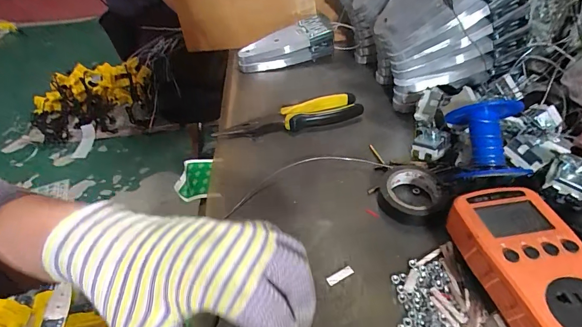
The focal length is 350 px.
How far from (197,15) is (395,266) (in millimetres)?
572

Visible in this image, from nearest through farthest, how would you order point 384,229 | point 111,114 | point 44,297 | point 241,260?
point 241,260 < point 384,229 < point 44,297 < point 111,114

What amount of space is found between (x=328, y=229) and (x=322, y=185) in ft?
0.175

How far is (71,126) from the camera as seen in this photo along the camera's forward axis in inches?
68.74

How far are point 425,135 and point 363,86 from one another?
0.176 meters

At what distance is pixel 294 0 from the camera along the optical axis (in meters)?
0.574

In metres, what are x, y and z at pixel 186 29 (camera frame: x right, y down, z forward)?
(-0.212, -0.271, 0.706)

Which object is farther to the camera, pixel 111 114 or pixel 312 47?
pixel 111 114

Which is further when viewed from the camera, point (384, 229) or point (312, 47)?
point (312, 47)

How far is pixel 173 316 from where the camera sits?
0.185 metres

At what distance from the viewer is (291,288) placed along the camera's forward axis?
194 mm

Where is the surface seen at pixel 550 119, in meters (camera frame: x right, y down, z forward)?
(0.281, -0.048, 0.369)

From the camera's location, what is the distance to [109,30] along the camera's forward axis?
1.010 metres

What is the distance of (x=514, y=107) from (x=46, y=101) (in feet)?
6.641

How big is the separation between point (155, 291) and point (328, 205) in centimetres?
20.3

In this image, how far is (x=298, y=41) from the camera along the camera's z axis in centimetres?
57.4

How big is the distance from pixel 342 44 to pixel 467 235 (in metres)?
0.454

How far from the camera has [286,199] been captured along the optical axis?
1.172 feet

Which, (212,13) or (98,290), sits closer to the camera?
(98,290)

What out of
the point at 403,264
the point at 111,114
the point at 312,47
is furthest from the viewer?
the point at 111,114

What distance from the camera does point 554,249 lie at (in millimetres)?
222

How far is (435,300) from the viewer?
0.864 ft

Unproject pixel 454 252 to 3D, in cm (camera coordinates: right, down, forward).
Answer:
(14.1, 7.6, 29.5)
